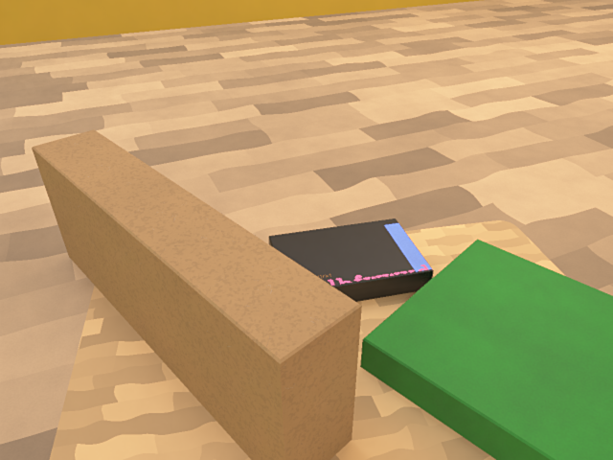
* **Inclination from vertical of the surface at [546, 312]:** 90 deg
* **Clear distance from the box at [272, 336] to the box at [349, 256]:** 0.03 meters
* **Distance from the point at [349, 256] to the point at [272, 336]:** 0.15 meters
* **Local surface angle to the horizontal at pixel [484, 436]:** 90 deg
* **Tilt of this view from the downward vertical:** 56 deg
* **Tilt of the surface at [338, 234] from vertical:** 90 deg
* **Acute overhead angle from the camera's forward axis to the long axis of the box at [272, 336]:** 43 deg
